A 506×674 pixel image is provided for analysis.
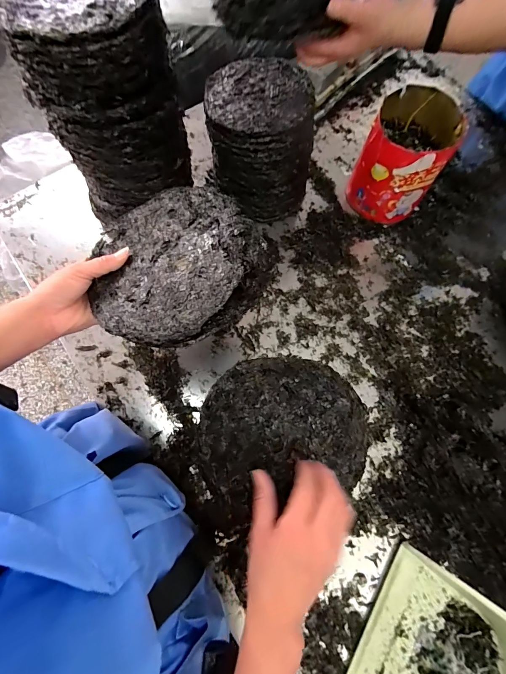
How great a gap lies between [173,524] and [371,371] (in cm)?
44.0

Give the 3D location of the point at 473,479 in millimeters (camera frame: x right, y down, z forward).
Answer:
(372, 240, 548)

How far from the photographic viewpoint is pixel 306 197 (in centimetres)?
75.6

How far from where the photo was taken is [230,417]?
39.3cm

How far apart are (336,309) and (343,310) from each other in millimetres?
15

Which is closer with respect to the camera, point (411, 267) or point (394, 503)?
point (394, 503)

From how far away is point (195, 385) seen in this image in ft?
2.002

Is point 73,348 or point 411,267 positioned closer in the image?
point 73,348

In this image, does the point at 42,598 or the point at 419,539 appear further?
the point at 419,539

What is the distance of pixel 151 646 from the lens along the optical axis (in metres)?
0.203

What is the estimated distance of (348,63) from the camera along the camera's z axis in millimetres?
828

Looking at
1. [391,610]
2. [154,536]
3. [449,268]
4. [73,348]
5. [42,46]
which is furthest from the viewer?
[449,268]

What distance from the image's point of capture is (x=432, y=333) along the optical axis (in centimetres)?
65.5

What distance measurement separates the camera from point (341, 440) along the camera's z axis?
1.242 feet

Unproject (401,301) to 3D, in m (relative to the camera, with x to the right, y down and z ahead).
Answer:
(0.307, -0.074, 0.675)

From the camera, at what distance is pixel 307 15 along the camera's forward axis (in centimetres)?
42.4

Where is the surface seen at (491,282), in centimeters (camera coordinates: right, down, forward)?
(50.5, -11.6, 69.2)

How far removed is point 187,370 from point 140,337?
30.0 cm

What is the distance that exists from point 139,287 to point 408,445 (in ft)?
1.700

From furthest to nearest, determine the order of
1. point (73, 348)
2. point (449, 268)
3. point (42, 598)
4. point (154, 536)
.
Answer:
point (449, 268) > point (73, 348) > point (154, 536) > point (42, 598)

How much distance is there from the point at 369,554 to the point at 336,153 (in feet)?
2.806

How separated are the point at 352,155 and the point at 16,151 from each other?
1.216 meters

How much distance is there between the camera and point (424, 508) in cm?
53.8
